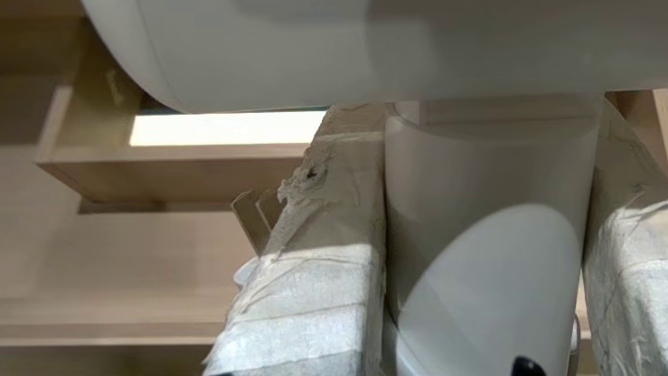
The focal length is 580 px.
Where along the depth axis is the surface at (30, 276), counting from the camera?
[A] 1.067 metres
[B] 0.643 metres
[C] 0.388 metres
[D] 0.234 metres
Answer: [B] 0.643 metres
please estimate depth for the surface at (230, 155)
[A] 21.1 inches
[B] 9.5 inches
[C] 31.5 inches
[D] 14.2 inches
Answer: [A] 21.1 inches
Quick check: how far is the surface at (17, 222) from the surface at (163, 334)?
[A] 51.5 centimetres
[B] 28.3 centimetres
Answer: [B] 28.3 centimetres
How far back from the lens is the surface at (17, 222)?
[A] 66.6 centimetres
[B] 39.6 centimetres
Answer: [A] 66.6 centimetres
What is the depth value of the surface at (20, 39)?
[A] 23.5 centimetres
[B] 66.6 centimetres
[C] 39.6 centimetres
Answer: [B] 66.6 centimetres
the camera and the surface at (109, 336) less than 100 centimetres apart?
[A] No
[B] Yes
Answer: [B] Yes
